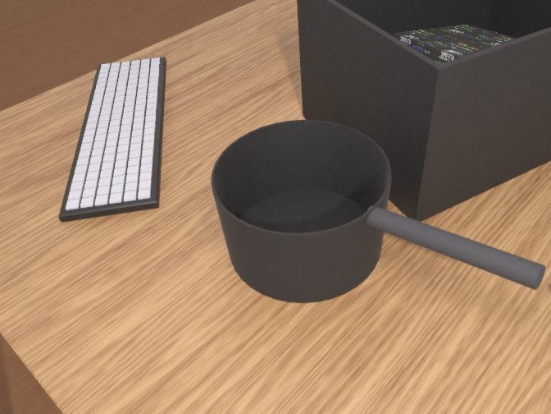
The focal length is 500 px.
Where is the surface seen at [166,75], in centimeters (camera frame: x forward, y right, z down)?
(97.4, -20.8, -25.2)

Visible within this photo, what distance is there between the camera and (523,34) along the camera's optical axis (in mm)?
833

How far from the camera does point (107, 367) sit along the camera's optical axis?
1.728 feet

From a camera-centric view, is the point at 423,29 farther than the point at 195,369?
Yes

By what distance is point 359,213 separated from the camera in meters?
0.65

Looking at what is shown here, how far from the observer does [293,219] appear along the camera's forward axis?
65.5 centimetres

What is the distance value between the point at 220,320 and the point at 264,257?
0.312ft

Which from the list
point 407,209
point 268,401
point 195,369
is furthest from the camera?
point 407,209

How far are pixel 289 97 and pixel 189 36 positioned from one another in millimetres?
346

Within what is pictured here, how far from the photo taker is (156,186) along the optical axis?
2.337ft

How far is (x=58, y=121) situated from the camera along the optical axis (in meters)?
0.88

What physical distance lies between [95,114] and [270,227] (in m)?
0.40

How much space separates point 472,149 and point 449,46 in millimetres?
201

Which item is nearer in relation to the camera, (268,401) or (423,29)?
(268,401)

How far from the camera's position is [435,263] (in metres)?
0.59

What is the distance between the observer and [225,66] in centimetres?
98.7

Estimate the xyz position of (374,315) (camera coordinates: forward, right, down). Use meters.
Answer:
(0.541, 0.109, 0.120)
